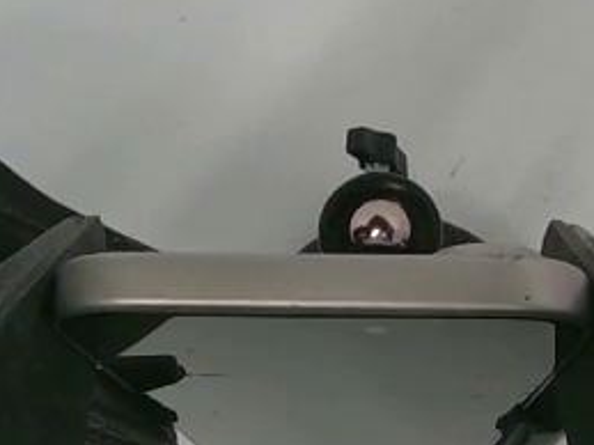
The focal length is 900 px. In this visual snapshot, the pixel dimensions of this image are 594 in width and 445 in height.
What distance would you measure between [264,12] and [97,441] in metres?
0.30

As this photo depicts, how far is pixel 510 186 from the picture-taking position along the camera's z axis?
0.38m

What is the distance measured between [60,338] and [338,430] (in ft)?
0.20

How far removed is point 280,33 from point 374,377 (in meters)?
0.31

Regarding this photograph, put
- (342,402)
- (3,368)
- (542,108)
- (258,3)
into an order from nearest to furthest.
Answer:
(3,368)
(342,402)
(542,108)
(258,3)

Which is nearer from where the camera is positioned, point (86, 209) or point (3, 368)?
point (3, 368)

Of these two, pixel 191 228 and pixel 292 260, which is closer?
pixel 292 260

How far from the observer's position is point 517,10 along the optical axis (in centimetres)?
40.4

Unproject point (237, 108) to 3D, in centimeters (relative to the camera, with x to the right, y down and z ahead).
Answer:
(-2.7, -5.3, 41.3)

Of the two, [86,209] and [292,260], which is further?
[86,209]

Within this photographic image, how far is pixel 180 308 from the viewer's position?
112mm

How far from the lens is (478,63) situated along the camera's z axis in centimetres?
39.9

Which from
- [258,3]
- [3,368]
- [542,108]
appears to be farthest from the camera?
[258,3]

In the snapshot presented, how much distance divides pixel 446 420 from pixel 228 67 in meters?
0.29

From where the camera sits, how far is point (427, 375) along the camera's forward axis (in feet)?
0.43

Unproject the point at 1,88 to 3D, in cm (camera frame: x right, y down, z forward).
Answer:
(-14.4, -6.6, 43.9)

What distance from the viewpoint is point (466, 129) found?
1.280ft

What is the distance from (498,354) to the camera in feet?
0.40

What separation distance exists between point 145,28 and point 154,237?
10.7cm

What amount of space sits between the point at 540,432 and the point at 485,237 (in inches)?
8.60

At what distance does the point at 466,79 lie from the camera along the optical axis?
1.305 feet

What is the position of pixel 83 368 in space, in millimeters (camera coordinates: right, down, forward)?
(-31, 21, 134)

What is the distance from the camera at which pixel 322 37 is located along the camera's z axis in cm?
41.7
